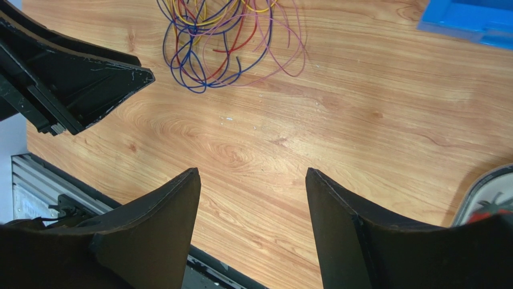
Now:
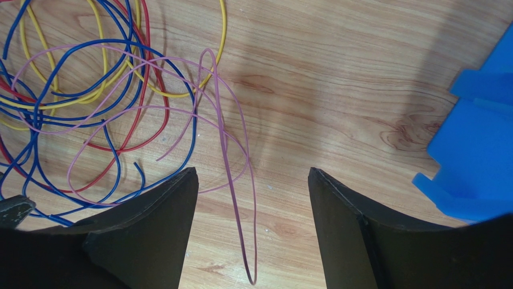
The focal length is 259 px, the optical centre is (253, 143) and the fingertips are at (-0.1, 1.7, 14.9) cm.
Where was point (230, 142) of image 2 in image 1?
[291, 35]
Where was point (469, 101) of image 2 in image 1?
out of view
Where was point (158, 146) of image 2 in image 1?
[250, 46]
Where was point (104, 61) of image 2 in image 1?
out of view
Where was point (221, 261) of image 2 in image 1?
[285, 134]
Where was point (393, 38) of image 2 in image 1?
out of view
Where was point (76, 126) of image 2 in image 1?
[210, 34]
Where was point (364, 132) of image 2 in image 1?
[383, 12]
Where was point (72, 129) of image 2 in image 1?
[208, 41]
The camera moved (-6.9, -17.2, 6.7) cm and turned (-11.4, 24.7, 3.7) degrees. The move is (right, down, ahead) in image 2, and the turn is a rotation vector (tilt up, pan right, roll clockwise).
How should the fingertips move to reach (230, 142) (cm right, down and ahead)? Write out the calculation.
Match in image 1: (291, 35)
Lens distortion: small
Without the rotation = (291, 35) rotated by (11.4, -24.7, -3.7) degrees = (164, -37)
Shift in y = -37 - 142 = -179 px
Pixels from centre = -37 - 143 = -180 px
Depth = (focal length * move down - pixels from centre * move ahead) / shift = (259 * (-17.2) - (-180) * 6.7) / (-179) = (-4454.8 - (-1206)) / (-179) = -3248.8 / (-179) = 18.1 cm
Right of the camera = (x - centre x) * depth / focal length = (230 - 253) * 18.1 / 259 = -1.6 cm
Down from the camera = (y - centre y) * depth / focal length = (142 - 143) * 18.1 / 259 = -0.1 cm
Offset = (right, down, depth) - fingertips = (-1.6, -0.1, 18.1) - (-0.1, 1.7, 14.9) = (-1.5, -1.8, 3.2) cm
Is that point where the fingertips would close? no
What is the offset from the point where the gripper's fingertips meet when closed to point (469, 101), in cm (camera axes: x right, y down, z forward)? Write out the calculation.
Match in image 1: out of view, so can't triangulate
Estimated depth ~ 15.4 cm
Right of the camera ~ 13.1 cm
Down from the camera ~ -2.5 cm
Offset = (right, down, depth) - fingertips = (13.1, -2.5, 15.4) - (-0.1, 1.7, 14.9) = (13.2, -4.2, 0.5) cm
Is that point where the fingertips would close? no
